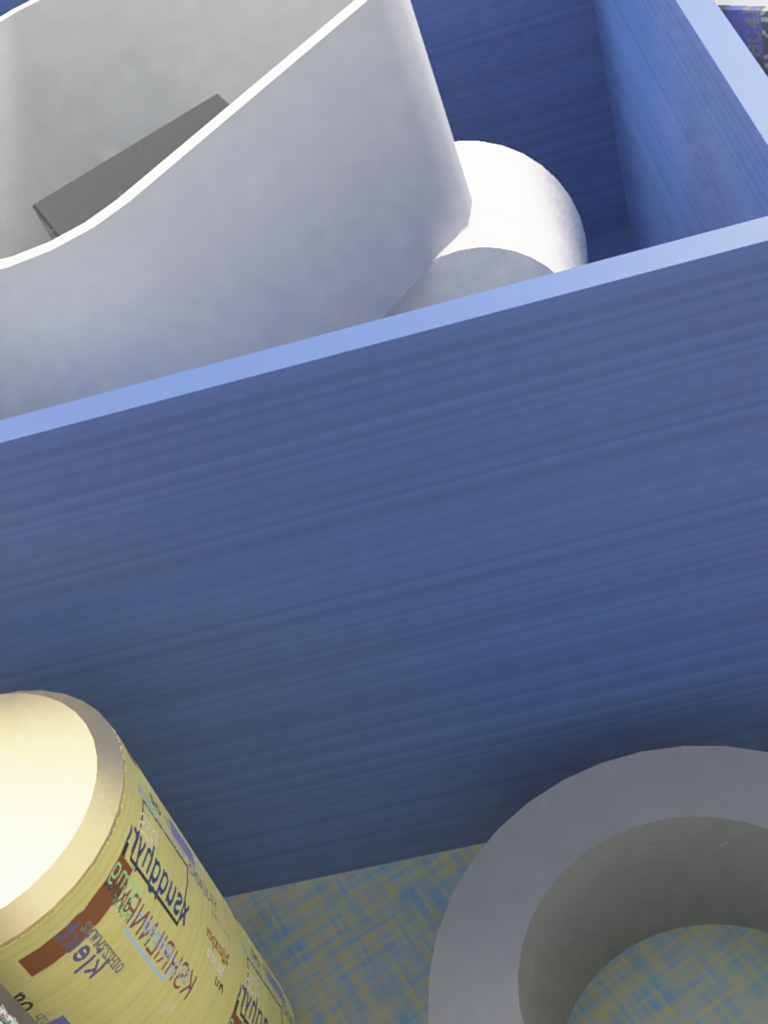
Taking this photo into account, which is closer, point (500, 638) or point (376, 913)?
point (500, 638)

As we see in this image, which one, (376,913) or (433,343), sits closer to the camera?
(433,343)

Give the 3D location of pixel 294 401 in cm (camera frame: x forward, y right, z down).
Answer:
(26.4, -1.8, -2.2)

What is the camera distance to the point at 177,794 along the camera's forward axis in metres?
0.345

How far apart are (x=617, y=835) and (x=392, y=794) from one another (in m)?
0.070

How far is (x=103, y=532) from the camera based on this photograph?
0.930 feet

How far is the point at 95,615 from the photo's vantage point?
30.0 cm

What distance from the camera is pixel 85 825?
0.250 m

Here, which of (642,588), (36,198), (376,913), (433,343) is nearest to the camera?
(433,343)

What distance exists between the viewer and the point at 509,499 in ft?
0.932

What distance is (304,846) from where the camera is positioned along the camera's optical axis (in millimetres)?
363

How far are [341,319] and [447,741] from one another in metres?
0.115

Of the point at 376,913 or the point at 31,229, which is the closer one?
the point at 376,913

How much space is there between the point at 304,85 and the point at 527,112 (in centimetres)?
23.1

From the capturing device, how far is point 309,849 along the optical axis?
36.4 centimetres

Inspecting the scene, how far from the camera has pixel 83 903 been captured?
0.813 feet

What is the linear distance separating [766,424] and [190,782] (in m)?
0.172

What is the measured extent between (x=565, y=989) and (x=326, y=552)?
12.4cm

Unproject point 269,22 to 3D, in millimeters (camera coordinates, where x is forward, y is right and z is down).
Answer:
(409, -36, -153)

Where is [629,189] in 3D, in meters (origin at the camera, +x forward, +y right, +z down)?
(0.541, 0.102, -0.133)

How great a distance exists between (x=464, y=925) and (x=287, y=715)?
6.7 cm

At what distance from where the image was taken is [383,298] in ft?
1.194

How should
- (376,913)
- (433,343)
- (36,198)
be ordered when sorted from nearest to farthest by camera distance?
(433,343) → (376,913) → (36,198)
